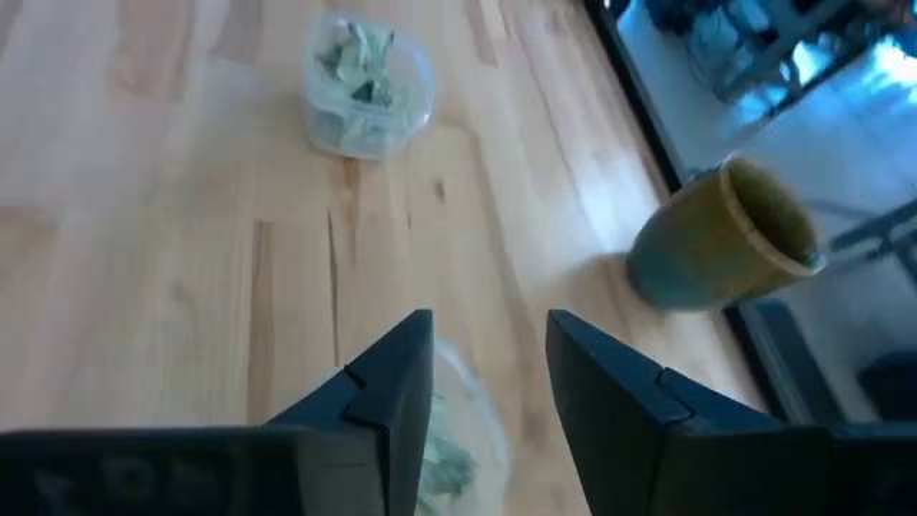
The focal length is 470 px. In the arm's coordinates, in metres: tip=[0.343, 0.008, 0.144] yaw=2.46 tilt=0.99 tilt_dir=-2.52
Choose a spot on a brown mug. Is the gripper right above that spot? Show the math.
Brown mug: at (727, 242)
Spot straight below the gripper: (355, 453)
Error right in the image ≈ 0.210 m
Error up in the image ≈ 0.129 m
Image right, in the arm's axes = (cos(yaw), sin(yaw)) = (cos(2.46), sin(2.46)) = (-0.777, 0.630)
Image up, in the arm's axes = (-sin(yaw), cos(yaw)) = (-0.630, -0.777)
Move = error right · image right + error up · image up = 0.210 · (-0.777, 0.630) + 0.129 · (-0.630, -0.777) = (-0.244, 0.032) m
New position = tip + move = (0.343, 0.008) + (-0.244, 0.032) = (0.099, 0.040) m
Length of the move = √((-0.244)² + 0.032²) = 0.246 m
Lined up (within 0.02 m)? 0.246 ≥ 0.02, so no
